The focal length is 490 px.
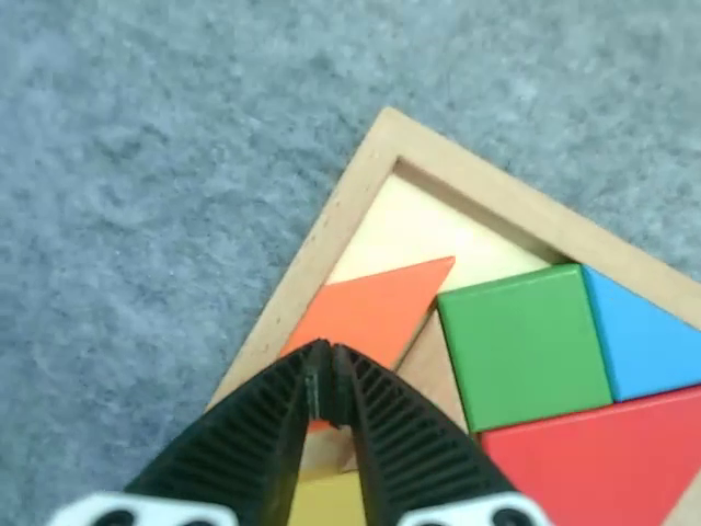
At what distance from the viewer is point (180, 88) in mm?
130

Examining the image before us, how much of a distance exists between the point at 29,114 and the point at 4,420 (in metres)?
0.09

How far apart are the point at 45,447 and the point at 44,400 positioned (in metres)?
0.01

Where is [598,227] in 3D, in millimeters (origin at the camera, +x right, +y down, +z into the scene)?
(56, -9, 118)

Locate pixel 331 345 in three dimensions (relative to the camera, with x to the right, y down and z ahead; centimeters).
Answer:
(-0.8, 2.1, 12.4)

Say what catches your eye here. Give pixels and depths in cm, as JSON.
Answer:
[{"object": "tray", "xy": [355, 176], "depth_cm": 12.0}, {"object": "green square", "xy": [526, 340], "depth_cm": 11.8}]

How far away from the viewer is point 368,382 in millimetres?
107

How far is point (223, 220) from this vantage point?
131 millimetres

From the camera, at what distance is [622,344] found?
0.12 metres

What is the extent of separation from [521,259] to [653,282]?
30 millimetres

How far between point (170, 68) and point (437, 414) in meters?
0.11

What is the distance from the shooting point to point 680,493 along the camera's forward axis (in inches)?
4.71

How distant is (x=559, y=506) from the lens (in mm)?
121

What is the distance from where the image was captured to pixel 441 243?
0.415 ft

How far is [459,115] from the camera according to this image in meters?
0.13
